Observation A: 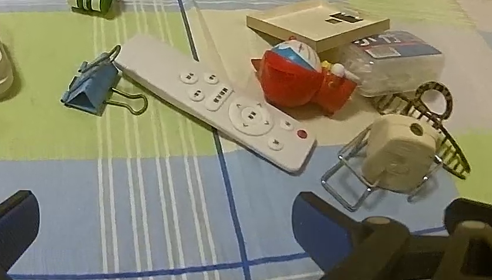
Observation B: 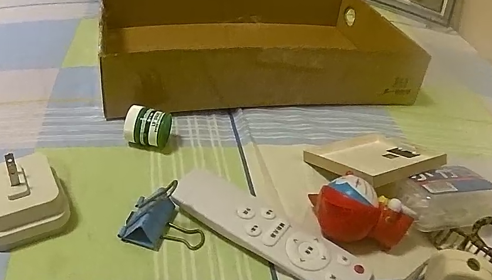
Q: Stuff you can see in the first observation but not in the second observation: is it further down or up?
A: down
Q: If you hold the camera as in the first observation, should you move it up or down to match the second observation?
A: up
